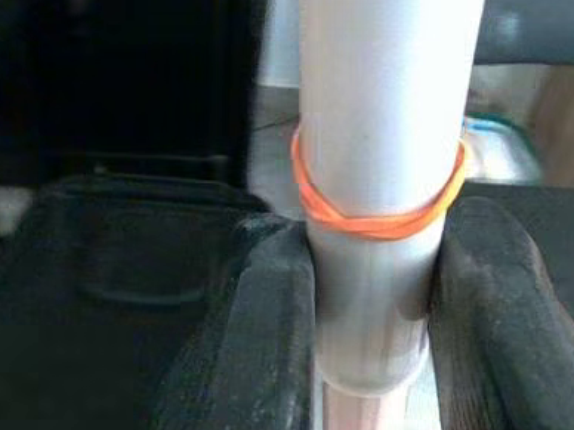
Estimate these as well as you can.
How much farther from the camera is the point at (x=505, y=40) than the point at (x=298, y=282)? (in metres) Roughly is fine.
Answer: 0.52
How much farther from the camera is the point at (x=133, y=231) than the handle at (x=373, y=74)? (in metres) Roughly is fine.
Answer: 0.78
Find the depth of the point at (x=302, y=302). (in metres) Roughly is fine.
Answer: 0.07
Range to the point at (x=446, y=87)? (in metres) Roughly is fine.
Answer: 0.07
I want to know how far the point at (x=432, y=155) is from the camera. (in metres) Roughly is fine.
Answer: 0.07
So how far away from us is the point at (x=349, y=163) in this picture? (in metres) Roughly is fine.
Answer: 0.07
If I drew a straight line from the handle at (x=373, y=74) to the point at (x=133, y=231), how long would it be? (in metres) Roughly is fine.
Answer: 0.81
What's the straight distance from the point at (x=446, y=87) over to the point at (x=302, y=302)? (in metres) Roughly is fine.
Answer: 0.03
